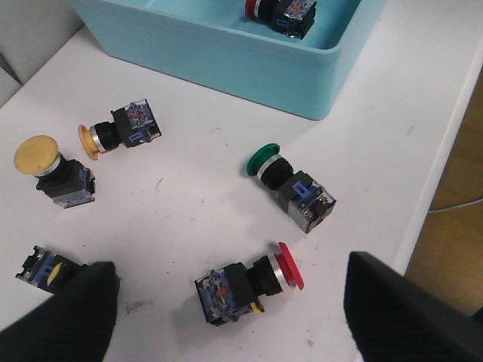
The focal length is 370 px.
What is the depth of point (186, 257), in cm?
32.4
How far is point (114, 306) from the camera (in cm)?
9.7
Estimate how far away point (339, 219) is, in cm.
31.8
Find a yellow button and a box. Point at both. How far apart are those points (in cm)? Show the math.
Yellow button: at (35, 154), depth ≈ 31.2 cm
Box: at (201, 41), depth ≈ 34.1 cm
Difference across the image ≈ 17.1 cm
Depth difference = 34.1 − 31.2 = 2.9 cm
Total distance = √(difference across the image² + depth difference²) = √(17.1² + 2.9²) = 17.3 cm
